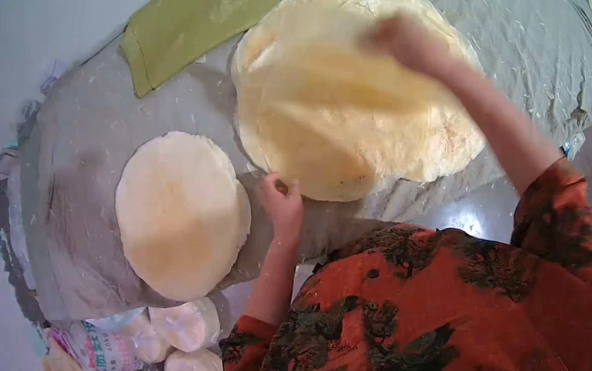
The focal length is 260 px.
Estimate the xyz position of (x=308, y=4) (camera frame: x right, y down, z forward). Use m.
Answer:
(0.016, -0.462, 0.557)

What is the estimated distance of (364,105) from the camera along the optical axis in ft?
1.662

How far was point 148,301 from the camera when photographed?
56.7cm

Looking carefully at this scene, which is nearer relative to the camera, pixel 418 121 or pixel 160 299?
pixel 418 121

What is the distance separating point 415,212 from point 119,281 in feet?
2.546

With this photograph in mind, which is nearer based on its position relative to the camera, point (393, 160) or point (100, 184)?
point (393, 160)

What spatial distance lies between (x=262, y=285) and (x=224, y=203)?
204mm

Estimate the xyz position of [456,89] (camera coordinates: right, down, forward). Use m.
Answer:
(0.171, -0.105, 0.232)

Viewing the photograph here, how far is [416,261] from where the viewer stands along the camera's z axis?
27.7cm

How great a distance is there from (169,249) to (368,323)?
48.1cm

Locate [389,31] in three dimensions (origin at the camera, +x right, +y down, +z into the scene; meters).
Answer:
(0.102, -0.176, 0.248)

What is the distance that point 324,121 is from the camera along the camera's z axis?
528 millimetres

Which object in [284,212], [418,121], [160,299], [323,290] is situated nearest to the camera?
[323,290]

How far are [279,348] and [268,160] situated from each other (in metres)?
0.383

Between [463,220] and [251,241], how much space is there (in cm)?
113.8

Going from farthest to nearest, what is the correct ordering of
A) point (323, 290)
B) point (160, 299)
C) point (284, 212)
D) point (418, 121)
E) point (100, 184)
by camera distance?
point (100, 184) > point (160, 299) > point (418, 121) > point (284, 212) > point (323, 290)

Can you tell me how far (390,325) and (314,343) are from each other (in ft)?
0.267

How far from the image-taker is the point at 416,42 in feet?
0.750

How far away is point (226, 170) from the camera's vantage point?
21.63 inches

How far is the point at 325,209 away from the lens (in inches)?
21.42

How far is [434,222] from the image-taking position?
1.158 m

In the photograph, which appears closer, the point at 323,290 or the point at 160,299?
the point at 323,290

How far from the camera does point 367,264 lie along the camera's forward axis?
288mm
